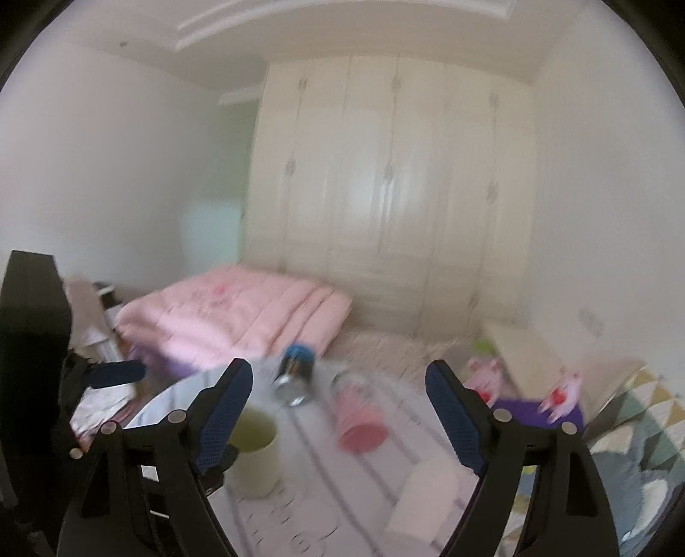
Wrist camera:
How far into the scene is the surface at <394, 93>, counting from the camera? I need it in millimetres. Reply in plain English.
Along the camera's viewing axis, the surface at <394, 93> is 1582mm out.
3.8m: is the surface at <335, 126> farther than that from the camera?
nope
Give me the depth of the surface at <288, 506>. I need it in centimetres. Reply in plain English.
The surface at <288, 506> is at a depth of 23.3cm.
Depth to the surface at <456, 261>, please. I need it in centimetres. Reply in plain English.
The surface at <456, 261> is at a depth of 183.2cm.
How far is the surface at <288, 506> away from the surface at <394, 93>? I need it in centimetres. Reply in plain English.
Measured in 3D, the distance from the surface at <288, 506> to the surface at <394, 93> is 231.4cm.
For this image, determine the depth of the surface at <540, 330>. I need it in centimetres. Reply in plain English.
The camera sees the surface at <540, 330> at a depth of 132.9cm.
